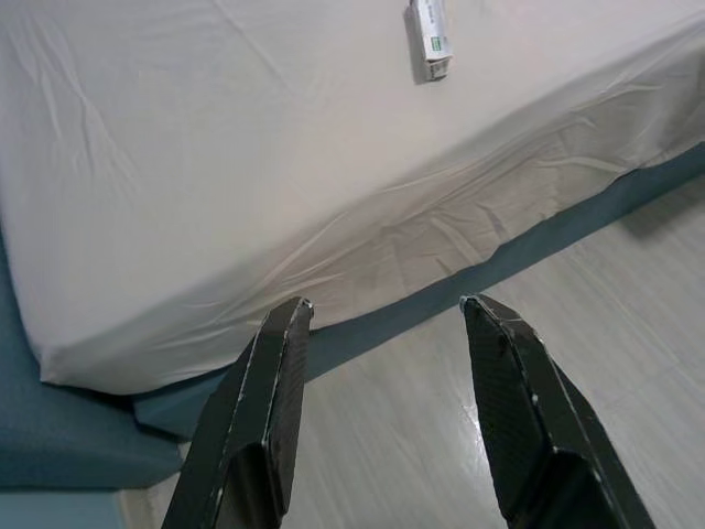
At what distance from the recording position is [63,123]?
2.257 feet

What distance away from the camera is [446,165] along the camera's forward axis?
549 millimetres

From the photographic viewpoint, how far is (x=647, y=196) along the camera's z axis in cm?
92.5

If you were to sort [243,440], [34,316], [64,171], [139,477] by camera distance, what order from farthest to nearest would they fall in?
[139,477] > [64,171] > [34,316] > [243,440]

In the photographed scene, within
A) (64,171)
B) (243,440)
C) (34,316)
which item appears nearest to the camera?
(243,440)

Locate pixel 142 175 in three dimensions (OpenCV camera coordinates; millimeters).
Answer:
(-289, -121, 611)

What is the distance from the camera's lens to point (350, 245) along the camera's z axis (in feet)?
1.875

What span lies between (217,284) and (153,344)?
12.3 cm

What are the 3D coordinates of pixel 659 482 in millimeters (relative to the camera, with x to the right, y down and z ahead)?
(484, 346, 718)

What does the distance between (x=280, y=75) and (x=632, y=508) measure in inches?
26.61

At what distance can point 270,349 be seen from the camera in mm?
84

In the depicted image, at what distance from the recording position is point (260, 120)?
61.5cm

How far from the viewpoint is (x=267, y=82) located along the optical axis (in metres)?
0.647

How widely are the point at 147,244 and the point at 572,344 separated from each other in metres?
0.734

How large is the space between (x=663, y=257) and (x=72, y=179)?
106.0 centimetres

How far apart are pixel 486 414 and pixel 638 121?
68.6cm

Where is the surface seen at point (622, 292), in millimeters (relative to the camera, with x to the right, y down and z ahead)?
(520, 54, 875)

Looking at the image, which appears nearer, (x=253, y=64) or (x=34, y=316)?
(x=34, y=316)

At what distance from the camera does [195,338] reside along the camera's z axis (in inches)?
23.34

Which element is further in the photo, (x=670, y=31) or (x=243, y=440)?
(x=670, y=31)

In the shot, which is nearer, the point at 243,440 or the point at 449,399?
the point at 243,440

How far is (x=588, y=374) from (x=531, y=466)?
0.847 meters

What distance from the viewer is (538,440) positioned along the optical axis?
7.0 centimetres
